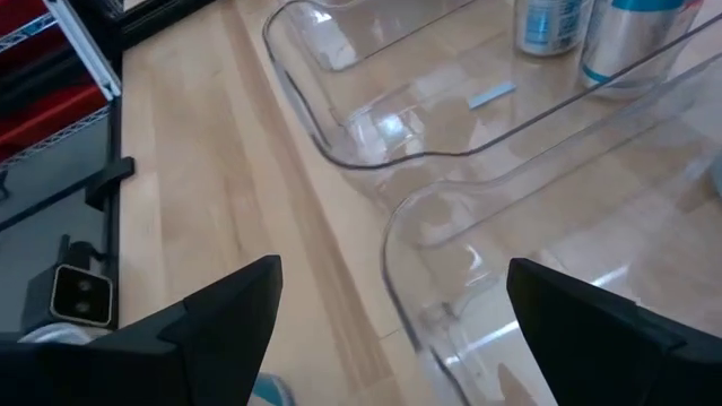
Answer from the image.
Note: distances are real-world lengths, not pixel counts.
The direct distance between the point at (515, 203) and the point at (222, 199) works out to 0.237 meters.
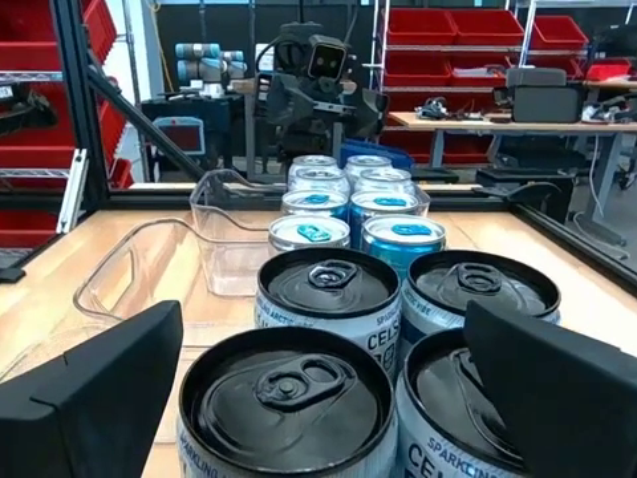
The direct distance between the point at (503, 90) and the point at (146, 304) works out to 3.638 meters.
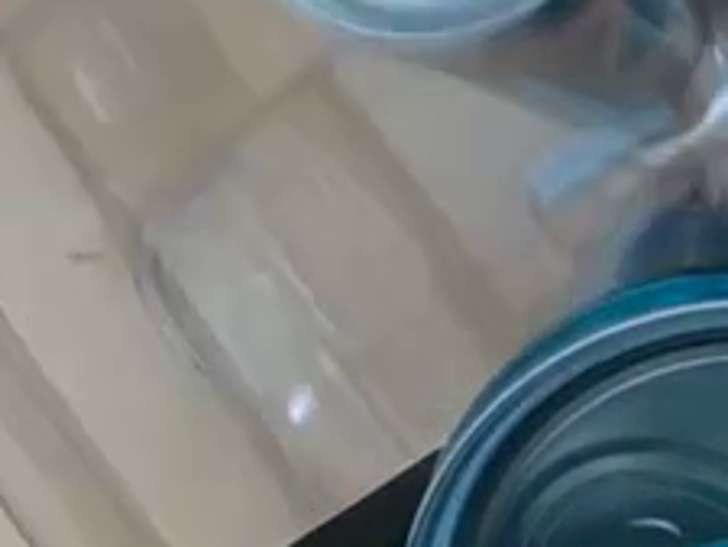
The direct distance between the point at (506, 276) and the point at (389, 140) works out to 0.044 meters.
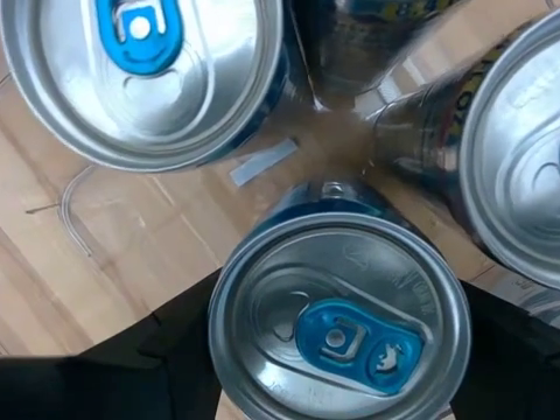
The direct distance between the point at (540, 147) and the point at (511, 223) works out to 0.014 meters.
